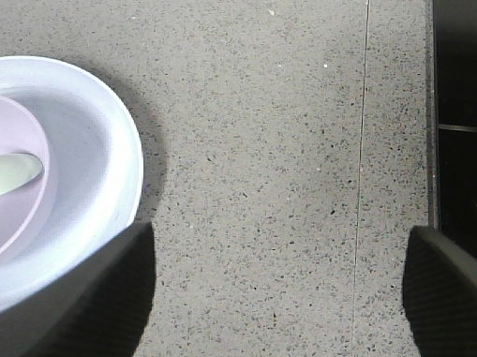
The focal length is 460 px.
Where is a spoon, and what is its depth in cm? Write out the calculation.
Pixel: (12, 171)
Edges: (6, 154), (15, 189)
Size in the image = sqrt((15 - 6)**2 + (189 - 154)**2) = 36 px
True size ~ 2.7 cm
Depth = focal length * true size / size in the image = 460 * 2.7 / 36 = 34.5 cm
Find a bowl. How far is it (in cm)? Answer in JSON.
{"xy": [16, 215], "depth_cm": 34.5}
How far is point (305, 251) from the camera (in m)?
0.344
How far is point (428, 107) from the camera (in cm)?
39.9
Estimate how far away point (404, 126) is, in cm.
39.0
